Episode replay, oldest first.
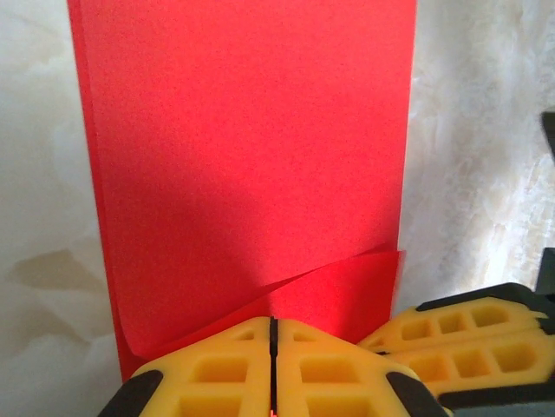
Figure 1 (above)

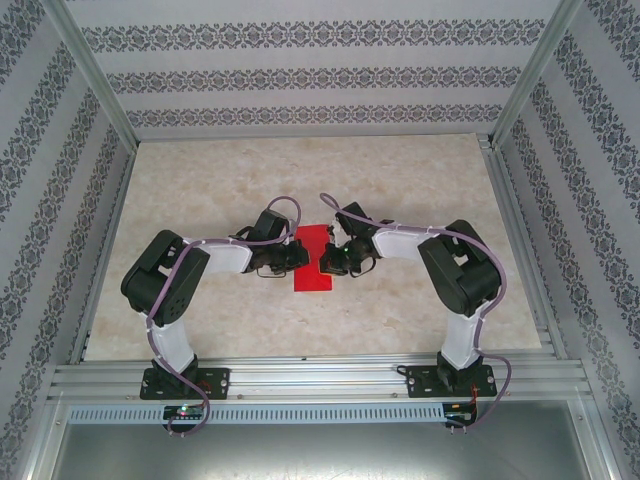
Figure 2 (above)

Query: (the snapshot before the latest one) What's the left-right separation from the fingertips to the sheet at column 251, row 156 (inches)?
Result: Just about 0.2 inches left.
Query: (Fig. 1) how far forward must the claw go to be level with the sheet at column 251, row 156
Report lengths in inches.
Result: Approx. 0.5 inches.
